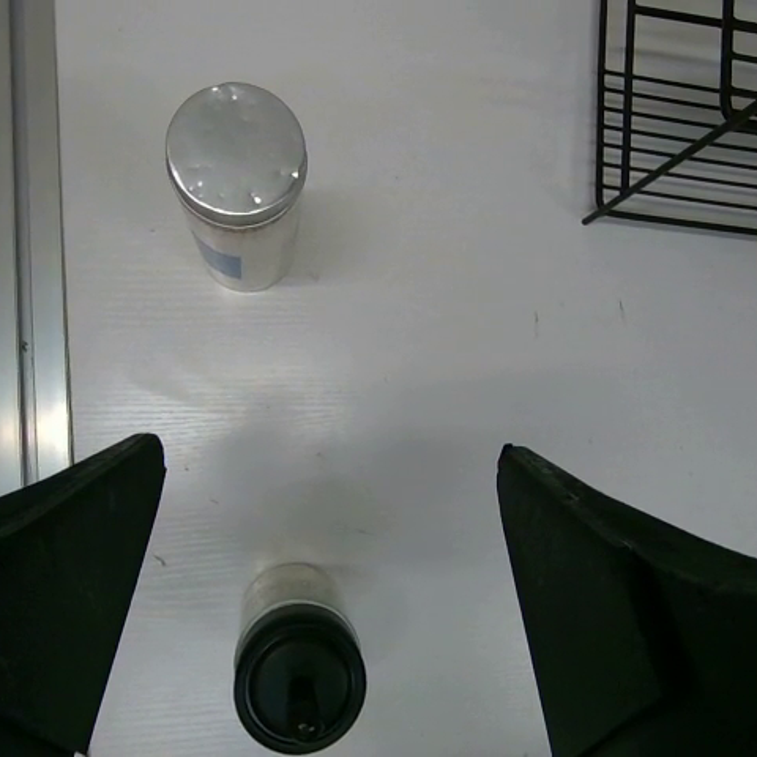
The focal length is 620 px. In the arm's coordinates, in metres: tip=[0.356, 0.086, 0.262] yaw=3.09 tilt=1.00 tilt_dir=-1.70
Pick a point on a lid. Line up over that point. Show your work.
Lid: at (234, 137)
Going straight down, the gripper lands at: (293, 453)
Offset right in the picture: about -0.032 m
Offset up in the picture: about 0.127 m
Picture right, in the arm's axes = (cos(yaw), sin(yaw)) = (cos(3.09), sin(3.09)) = (-0.999, 0.052)
Picture up, in the arm's axes = (-sin(yaw), cos(yaw)) = (-0.052, -0.999)
Move = offset right * picture right + offset up * picture up = -0.032 * (-0.999, 0.052) + 0.127 * (-0.052, -0.999) = (0.025, -0.129) m
Goal = tip + move = (0.356, 0.086) + (0.025, -0.129) = (0.381, -0.043) m
Distance to move = sqrt(0.025^2 + (-0.129)^2) = 0.131 m
Lined up already (within 0.02 m)? 0.131 >= 0.02, so no
